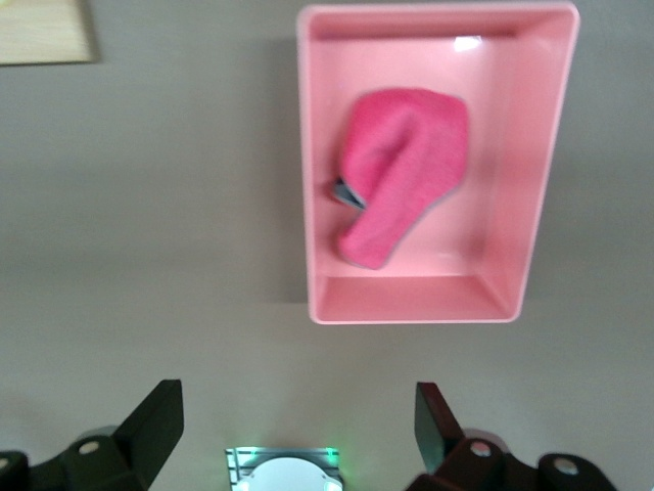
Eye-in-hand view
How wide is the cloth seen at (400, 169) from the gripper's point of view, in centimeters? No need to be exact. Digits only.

15

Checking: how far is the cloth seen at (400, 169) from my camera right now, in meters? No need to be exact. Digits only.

0.45

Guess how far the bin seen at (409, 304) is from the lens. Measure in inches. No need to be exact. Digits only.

19

